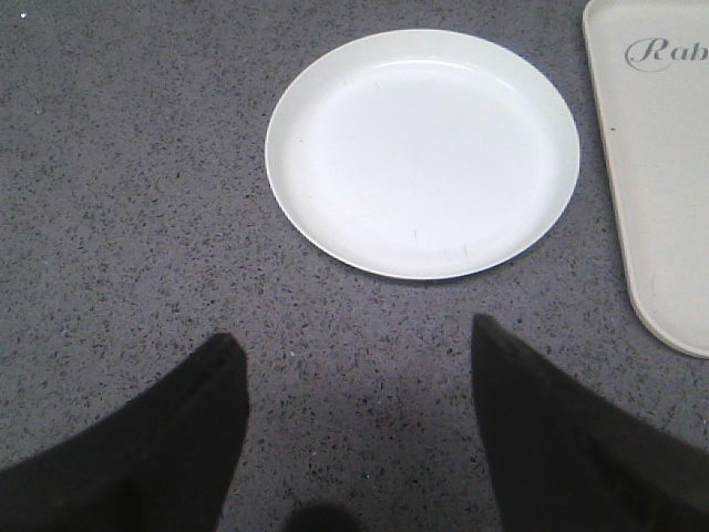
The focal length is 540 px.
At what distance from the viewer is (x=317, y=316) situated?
295mm

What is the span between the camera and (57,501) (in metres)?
0.061

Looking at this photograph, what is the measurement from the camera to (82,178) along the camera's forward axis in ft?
1.147

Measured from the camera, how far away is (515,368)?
9.8 cm

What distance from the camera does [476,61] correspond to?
1.197ft

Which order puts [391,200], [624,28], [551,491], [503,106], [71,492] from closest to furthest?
[71,492] < [551,491] < [391,200] < [503,106] < [624,28]

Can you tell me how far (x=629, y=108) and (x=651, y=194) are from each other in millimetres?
66

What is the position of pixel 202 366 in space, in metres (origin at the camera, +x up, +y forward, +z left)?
(-0.023, 0.099, 0.028)

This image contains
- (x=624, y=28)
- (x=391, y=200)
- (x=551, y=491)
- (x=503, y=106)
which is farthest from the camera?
(x=624, y=28)

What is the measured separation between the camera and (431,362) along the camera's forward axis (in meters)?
0.279

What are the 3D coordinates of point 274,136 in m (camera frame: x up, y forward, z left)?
(0.065, 0.337, 0.050)

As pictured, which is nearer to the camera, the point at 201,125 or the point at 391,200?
the point at 391,200

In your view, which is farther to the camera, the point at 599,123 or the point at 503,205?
the point at 599,123

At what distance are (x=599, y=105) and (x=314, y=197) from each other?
0.186 m

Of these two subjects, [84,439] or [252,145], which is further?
[252,145]

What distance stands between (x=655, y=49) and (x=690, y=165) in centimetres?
9.7

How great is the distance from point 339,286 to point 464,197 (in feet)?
0.303

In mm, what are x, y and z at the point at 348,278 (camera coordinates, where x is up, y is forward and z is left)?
(-21, 305, 4)

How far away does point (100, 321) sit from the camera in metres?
0.301

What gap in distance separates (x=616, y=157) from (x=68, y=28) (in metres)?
0.406

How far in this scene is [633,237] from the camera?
0.999 ft

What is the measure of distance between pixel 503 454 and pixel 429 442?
16.8cm

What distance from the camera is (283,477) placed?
0.257 m
